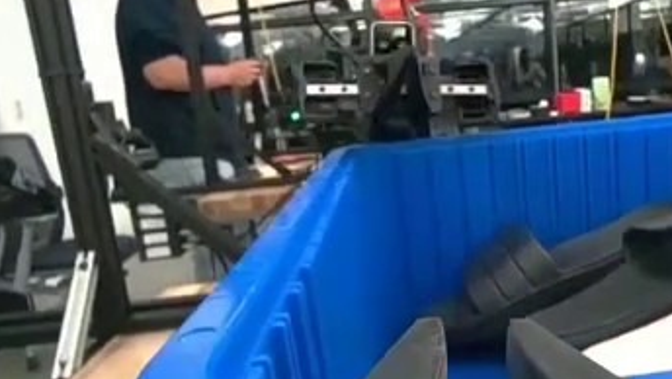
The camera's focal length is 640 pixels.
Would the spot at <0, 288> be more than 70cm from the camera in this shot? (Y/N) Y
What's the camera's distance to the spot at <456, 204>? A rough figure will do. 64cm
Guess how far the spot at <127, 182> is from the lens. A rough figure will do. 79cm
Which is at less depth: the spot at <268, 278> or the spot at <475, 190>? the spot at <268, 278>
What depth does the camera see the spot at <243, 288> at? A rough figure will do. 19cm
